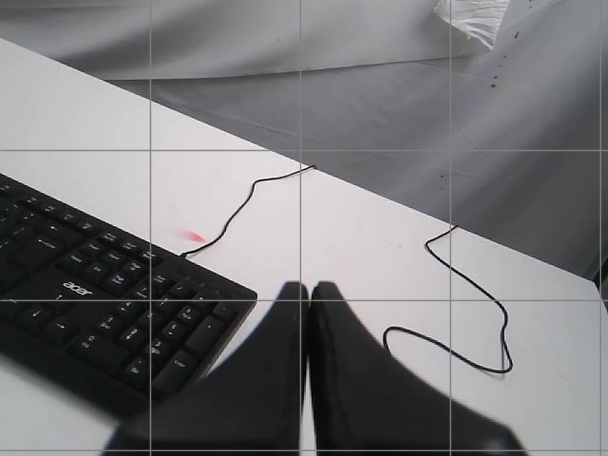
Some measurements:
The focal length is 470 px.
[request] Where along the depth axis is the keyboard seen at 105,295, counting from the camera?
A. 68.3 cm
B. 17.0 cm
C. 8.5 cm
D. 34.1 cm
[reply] D. 34.1 cm
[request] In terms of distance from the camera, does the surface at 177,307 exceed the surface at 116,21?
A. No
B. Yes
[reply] A. No
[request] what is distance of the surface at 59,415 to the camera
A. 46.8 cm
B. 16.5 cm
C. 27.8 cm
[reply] C. 27.8 cm
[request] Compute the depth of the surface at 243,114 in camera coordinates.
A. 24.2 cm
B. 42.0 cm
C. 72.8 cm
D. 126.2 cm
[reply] D. 126.2 cm
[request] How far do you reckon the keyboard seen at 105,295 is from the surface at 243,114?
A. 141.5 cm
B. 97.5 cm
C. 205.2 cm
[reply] B. 97.5 cm
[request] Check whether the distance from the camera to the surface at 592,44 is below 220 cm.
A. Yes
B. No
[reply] A. Yes
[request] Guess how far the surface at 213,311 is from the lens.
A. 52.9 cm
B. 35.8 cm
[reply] B. 35.8 cm
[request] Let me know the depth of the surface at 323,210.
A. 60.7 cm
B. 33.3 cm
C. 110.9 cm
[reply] A. 60.7 cm
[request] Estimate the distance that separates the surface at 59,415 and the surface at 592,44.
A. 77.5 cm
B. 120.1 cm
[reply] B. 120.1 cm
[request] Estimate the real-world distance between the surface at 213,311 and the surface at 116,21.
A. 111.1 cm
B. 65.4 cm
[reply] A. 111.1 cm
